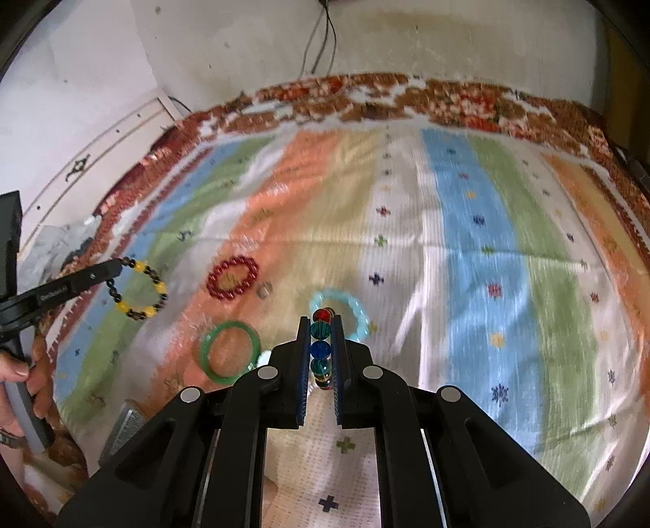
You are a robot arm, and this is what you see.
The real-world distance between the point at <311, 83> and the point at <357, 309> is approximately 92.9 cm.
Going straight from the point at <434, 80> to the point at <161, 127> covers 122.6 cm.
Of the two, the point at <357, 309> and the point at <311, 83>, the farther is the point at <311, 83>.
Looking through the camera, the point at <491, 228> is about 29.2 cm away.
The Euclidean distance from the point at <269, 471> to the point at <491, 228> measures 39.2 cm.
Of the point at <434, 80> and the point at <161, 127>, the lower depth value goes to the point at <434, 80>.
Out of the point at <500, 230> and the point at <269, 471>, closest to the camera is the point at <269, 471>.
